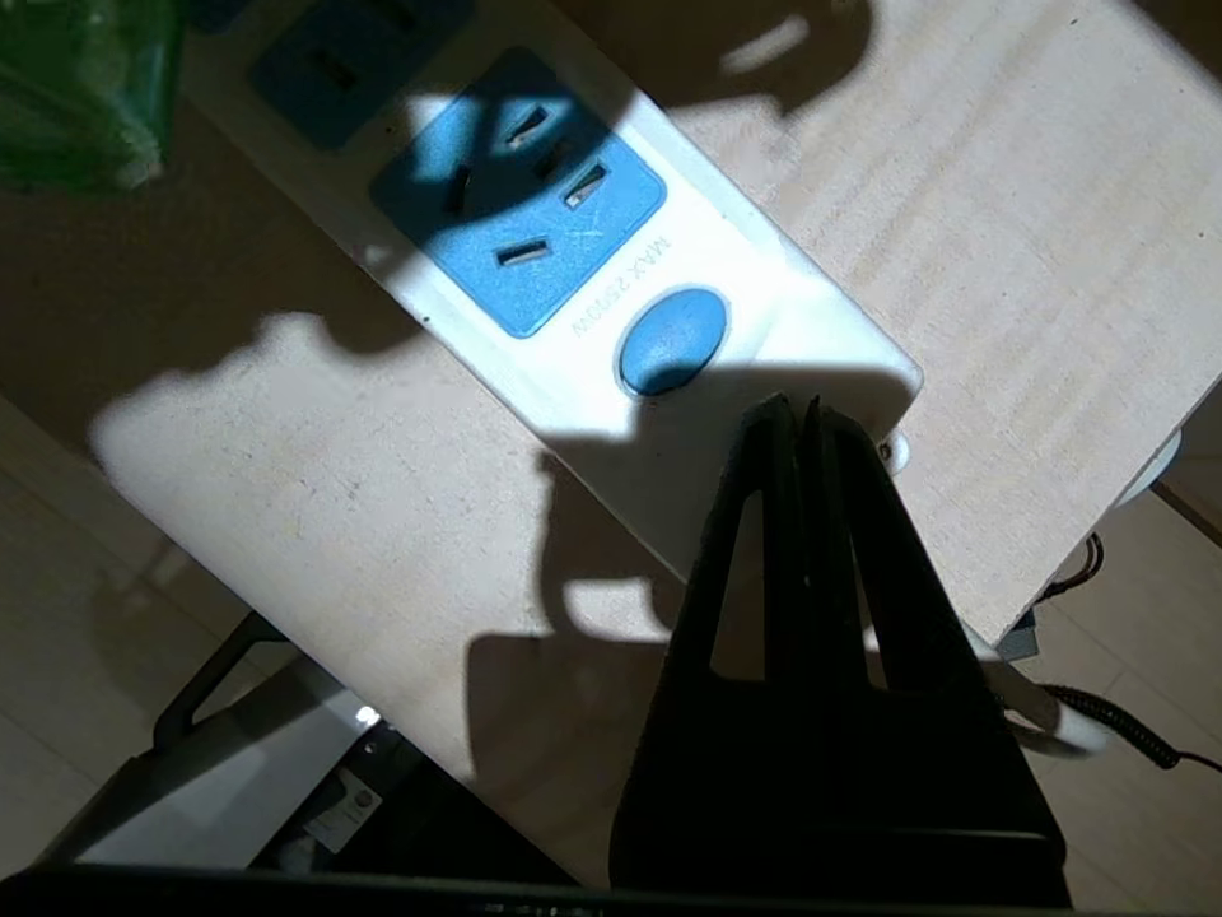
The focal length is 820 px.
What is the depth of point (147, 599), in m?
0.903
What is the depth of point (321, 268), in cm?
16.7
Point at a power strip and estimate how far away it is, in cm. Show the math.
Location: (619, 282)
Edges: (435, 337), (659, 108)
Size in pixels = √((659 − 435)² + (337 − 108)²) = 320 px
Physical size ≈ 5.7 cm
Distance = focal length × physical size / size in pixels = 820 × 5.7 / 320 = 14.6 cm
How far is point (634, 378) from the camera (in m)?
0.142
